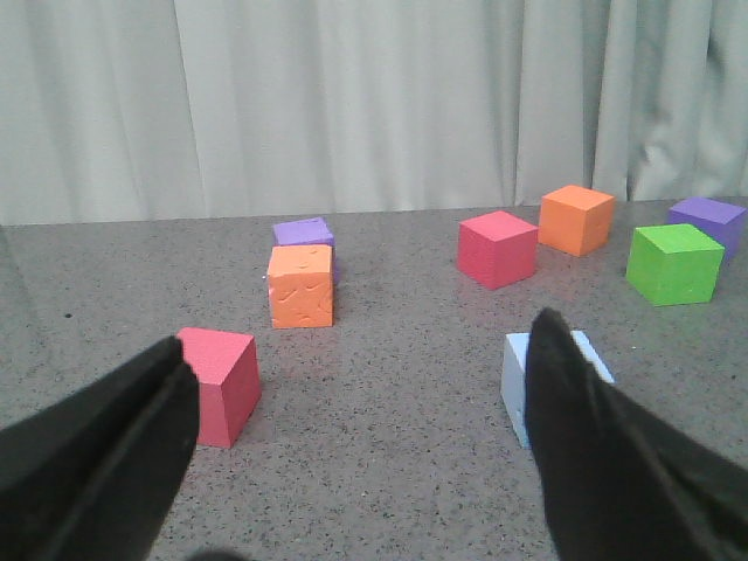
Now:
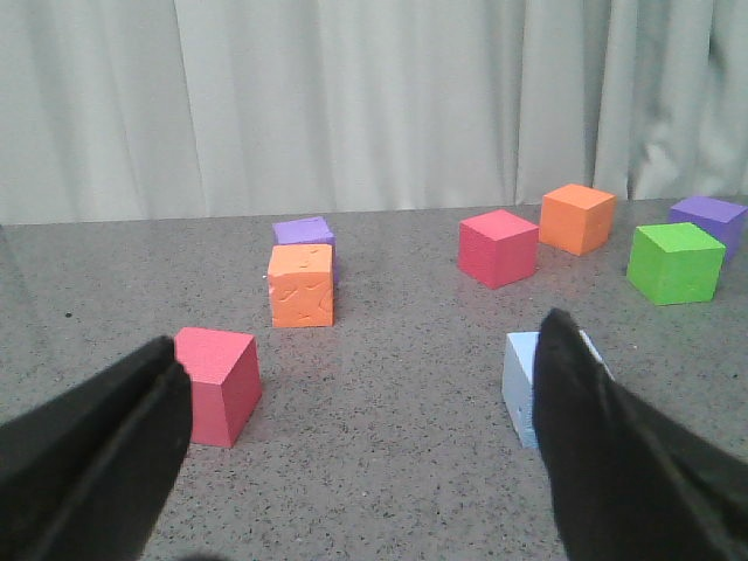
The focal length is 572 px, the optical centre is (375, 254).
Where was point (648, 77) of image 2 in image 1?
[647, 79]
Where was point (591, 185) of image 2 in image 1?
[591, 186]
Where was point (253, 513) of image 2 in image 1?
[252, 514]
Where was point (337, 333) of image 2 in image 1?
[336, 334]
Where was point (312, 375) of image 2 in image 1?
[312, 376]
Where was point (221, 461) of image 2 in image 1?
[221, 461]
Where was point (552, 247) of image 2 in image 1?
[551, 248]
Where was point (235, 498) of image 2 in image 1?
[235, 498]
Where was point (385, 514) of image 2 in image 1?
[384, 515]
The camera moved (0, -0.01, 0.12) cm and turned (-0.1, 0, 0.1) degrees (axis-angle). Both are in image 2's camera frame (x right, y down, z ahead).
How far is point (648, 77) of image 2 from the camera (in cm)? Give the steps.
Match in image 1: (647, 79)
Lens distortion: small
With the camera's turn undone = (647, 79) rotated by (0.1, 0, -0.1) degrees = (647, 77)
Parallax in x = 647 - 648 = -1 px, too small to triangulate
Depth ≈ 77.6 cm
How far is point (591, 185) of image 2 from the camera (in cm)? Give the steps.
Match in image 1: (591, 186)
Lens distortion: small
With the camera's turn undone = (591, 186) rotated by (0.1, 0, -0.1) degrees = (591, 185)
Parallax in x = 591 - 591 = 0 px, too small to triangulate
Depth ≈ 83.0 cm
